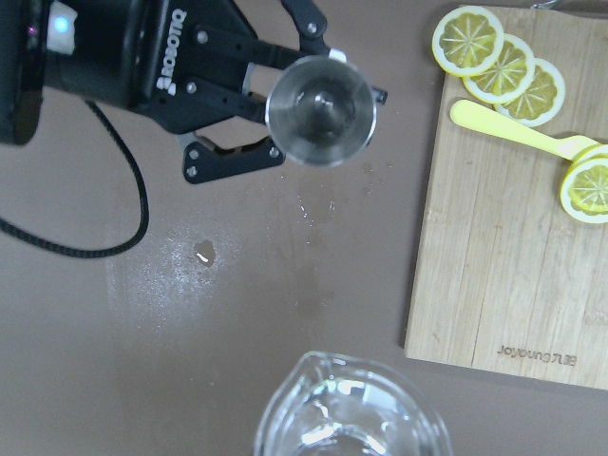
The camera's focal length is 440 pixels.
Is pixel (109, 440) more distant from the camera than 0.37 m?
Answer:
Yep
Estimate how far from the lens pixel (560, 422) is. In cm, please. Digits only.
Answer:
43.6
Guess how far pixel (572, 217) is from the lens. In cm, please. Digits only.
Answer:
39.0
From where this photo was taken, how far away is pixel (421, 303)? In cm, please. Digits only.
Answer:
42.4
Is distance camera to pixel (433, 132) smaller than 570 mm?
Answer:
Yep
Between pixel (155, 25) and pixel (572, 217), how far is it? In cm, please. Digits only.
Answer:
36.9
